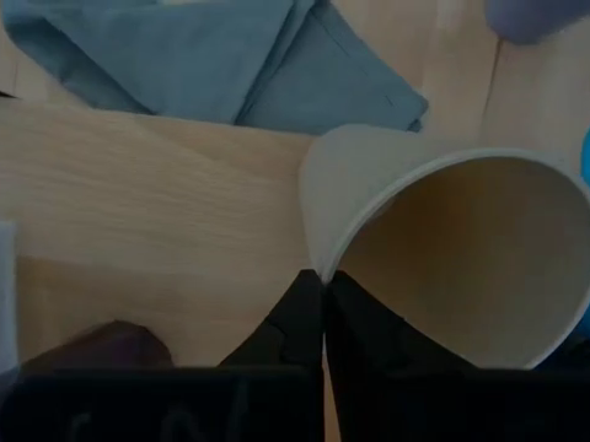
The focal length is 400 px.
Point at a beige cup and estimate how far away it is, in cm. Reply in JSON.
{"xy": [478, 253], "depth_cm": 15.0}
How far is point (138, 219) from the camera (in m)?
0.22
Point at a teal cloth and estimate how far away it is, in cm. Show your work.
Pixel: (259, 63)
Endpoints: (43, 66), (387, 66)
Apparent size = 387 - 43 = 344 px
Actual size ≈ 21.4 cm
Distance = focal length * actual size / apparent size = 400 * 21.4 / 344 = 24.9 cm
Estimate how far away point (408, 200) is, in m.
0.18
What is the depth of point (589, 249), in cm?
11.1
